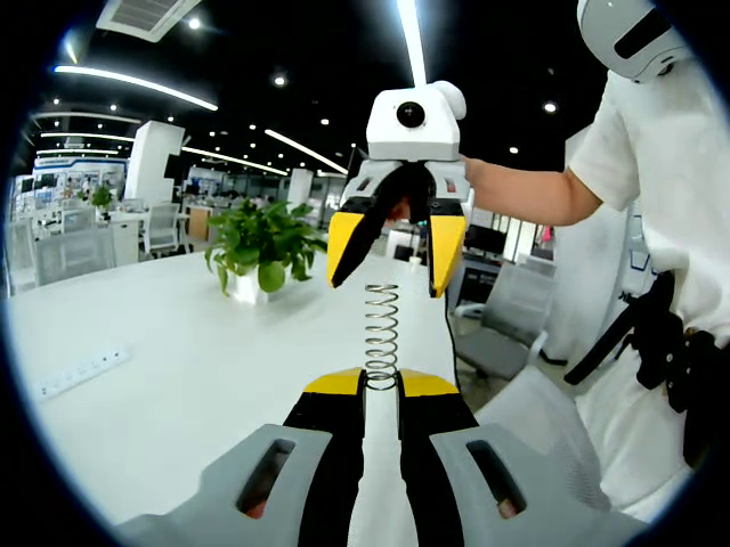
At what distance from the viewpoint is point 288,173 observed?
17.503ft

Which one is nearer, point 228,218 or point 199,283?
point 228,218

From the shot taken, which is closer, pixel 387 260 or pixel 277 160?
pixel 387 260

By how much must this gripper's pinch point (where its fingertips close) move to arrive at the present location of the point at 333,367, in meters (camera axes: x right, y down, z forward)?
(-0.084, 0.139, 0.323)

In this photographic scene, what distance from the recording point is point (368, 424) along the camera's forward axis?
31.0cm

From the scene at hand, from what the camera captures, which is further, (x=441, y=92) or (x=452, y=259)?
(x=441, y=92)

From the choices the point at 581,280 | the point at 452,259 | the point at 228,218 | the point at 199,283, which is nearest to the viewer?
the point at 452,259

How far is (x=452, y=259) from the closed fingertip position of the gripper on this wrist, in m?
0.07

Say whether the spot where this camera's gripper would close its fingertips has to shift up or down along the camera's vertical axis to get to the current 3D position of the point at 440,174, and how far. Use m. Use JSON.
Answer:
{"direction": "up", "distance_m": 0.128}

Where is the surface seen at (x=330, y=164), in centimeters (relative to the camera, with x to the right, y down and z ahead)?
(-106.9, -242.6, 534.6)

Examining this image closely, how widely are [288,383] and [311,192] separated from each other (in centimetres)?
551.5

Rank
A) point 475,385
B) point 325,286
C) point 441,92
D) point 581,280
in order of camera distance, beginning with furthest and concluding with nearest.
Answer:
1. point 581,280
2. point 475,385
3. point 325,286
4. point 441,92

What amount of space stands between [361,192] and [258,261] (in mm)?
482

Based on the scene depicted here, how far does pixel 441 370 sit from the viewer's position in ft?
1.60

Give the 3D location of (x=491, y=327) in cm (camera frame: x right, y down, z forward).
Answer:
(81.9, 43.3, 153.1)

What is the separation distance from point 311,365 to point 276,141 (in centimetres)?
622.3

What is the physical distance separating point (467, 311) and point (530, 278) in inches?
22.44

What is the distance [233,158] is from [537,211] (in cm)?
686.1

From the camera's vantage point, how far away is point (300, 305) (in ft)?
2.25

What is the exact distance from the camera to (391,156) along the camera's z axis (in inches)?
7.50

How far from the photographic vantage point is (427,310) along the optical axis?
2.791 feet

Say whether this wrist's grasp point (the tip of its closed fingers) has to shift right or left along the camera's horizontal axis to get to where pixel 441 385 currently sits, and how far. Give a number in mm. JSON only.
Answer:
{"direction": "right", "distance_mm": 23}

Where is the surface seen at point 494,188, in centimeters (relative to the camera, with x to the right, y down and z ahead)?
(15.2, -9.9, 27.1)

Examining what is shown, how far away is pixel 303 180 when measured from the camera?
5.16 metres

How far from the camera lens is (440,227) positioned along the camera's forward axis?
0.13 meters

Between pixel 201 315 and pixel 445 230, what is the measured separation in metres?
0.61

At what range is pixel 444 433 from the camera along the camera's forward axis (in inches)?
2.26
